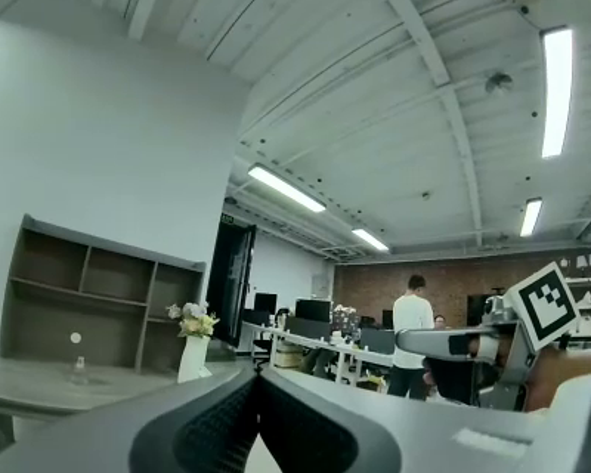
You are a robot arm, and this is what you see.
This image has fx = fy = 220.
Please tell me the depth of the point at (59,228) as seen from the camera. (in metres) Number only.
0.656
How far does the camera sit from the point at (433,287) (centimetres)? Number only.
433.1
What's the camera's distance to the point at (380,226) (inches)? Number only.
171.8
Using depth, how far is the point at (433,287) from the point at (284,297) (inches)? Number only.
125.5
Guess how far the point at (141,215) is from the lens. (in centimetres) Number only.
96.0
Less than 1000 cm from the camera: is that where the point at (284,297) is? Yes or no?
Yes.
